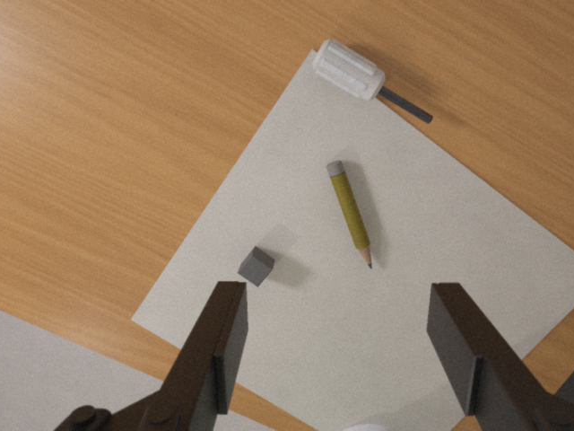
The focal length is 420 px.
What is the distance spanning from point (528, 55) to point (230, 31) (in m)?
0.22

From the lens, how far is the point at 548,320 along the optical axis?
36.2 centimetres

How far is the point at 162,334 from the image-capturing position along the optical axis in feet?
1.28

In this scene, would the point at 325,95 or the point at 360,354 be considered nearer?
the point at 325,95

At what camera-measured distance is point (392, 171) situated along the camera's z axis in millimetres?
334

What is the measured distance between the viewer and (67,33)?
1.058 feet

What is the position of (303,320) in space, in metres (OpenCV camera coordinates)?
(0.015, 0.093, 0.377)

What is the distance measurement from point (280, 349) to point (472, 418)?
0.20 metres

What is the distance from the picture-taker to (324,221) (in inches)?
13.76

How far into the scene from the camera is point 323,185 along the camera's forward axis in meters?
0.34

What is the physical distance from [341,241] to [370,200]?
1.66 inches

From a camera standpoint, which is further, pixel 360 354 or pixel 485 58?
pixel 360 354

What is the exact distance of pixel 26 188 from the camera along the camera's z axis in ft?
1.18

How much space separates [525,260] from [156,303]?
0.32 m

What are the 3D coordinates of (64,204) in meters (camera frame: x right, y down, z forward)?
(-0.183, -0.009, 0.362)

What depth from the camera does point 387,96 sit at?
30.3cm
